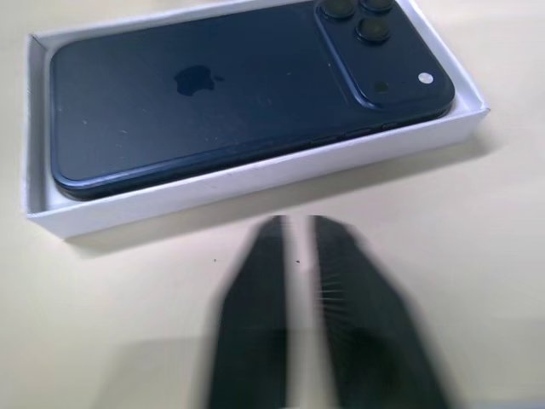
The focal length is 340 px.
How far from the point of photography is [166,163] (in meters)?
0.12

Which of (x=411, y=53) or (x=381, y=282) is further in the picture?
(x=411, y=53)

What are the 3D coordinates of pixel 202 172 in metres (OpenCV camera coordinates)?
(-0.024, -0.011, 0.121)

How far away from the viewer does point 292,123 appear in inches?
4.92

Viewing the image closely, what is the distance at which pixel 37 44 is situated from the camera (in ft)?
0.47

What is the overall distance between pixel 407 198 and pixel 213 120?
0.08 m

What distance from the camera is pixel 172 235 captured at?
126 mm

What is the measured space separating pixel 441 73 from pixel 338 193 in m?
0.07

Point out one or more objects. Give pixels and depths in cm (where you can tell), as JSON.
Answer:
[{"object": "phone", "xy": [247, 85]}, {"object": "box wall", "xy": [255, 175], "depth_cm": 12.0}]

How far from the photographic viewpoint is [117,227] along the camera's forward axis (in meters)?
0.13

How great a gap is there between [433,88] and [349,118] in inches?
1.51

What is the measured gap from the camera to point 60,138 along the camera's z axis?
121mm

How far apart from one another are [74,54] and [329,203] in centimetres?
12.2

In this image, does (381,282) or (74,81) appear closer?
(381,282)

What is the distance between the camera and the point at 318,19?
0.15 metres

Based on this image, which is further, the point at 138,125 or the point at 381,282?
the point at 138,125

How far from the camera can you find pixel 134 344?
0.11 m

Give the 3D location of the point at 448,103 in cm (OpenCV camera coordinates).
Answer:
(7.2, -4.0, 13.3)
